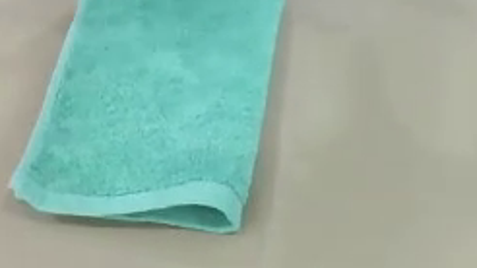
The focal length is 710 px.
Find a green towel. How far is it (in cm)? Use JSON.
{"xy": [171, 53], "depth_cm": 55.3}
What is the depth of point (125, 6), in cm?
58.2
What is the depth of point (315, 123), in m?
0.506
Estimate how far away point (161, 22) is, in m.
0.572
